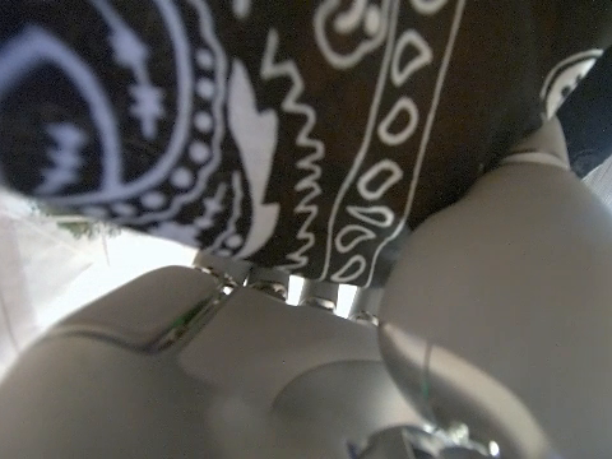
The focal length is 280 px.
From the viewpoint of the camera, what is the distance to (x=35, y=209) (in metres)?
0.365

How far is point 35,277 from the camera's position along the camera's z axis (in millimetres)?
380

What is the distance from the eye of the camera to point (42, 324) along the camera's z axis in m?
0.395

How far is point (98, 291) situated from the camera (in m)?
0.401

